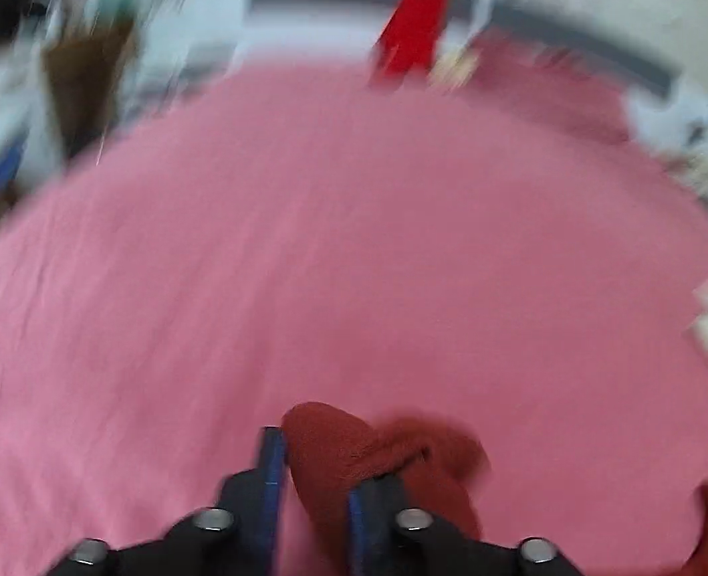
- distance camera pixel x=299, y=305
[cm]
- 41.1 cm
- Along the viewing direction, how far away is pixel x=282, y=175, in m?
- 0.629 m
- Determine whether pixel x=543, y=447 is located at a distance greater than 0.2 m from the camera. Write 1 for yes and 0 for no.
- 1
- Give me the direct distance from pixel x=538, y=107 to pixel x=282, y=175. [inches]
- 45.0 in
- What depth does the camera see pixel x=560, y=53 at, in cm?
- 140.5 cm
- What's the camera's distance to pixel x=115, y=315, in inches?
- 14.6 in
